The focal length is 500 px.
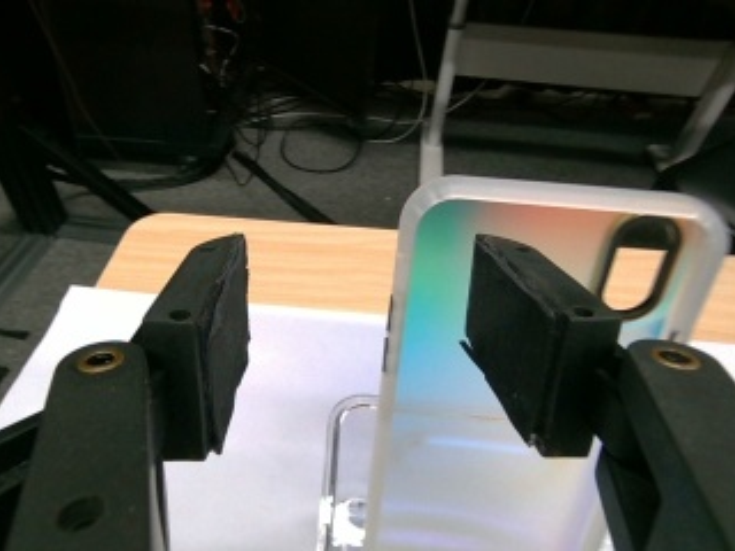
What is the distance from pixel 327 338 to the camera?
0.849ft

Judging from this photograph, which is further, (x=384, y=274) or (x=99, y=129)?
(x=99, y=129)

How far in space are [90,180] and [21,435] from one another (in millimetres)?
1213

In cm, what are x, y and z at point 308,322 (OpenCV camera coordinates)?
(-3.2, 2.5, 26.5)

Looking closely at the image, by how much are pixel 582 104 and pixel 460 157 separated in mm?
654

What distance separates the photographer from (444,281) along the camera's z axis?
0.12 metres

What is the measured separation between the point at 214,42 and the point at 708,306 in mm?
1598

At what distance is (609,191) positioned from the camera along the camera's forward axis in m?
0.12

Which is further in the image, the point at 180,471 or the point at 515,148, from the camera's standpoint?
the point at 515,148

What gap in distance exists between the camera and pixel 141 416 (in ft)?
0.19

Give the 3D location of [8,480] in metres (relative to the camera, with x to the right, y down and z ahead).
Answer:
(-0.046, 0.027, 0.060)

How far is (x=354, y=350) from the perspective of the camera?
0.26m

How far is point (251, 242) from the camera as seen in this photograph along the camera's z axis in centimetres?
33.4

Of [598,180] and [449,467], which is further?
[598,180]

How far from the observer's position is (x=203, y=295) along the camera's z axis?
0.266 feet

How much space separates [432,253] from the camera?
0.12 metres

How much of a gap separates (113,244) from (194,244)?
1.02 metres
